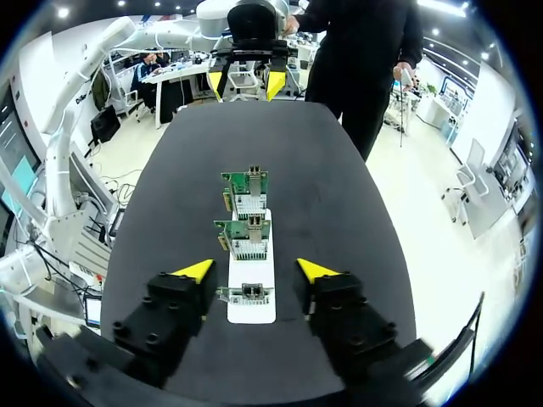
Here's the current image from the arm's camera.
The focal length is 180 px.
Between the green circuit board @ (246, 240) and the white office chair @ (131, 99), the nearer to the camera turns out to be the green circuit board.
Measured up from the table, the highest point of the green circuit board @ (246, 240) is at 147 millimeters.
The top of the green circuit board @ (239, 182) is 153 millimeters above the table.
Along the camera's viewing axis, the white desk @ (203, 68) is 1560 millimeters out.
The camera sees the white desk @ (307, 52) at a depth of 3515 millimeters.
